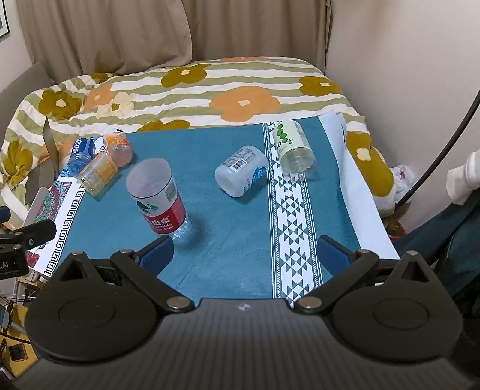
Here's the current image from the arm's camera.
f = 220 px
Operator: What's the end-to-end length of the white-labelled cup at 241,171? (Unit: inches)
Robot: 3.7 in
Operator: Would the green-dotted cup at 292,145 go between two walls 4 in apart?
Robot: Yes
Operator: farther from camera: the red label at 166,219 or the teal cloth at 209,179?
Robot: The teal cloth
Operator: What's the span of the green-dotted cup at 292,145 along its longest direction? (Unit: inches)
Robot: 4.2 in
Operator: Checking: how far is the blue-labelled cup at 79,151 from the teal cloth at 209,179? (Unit: inches)
Robot: 12.4 in
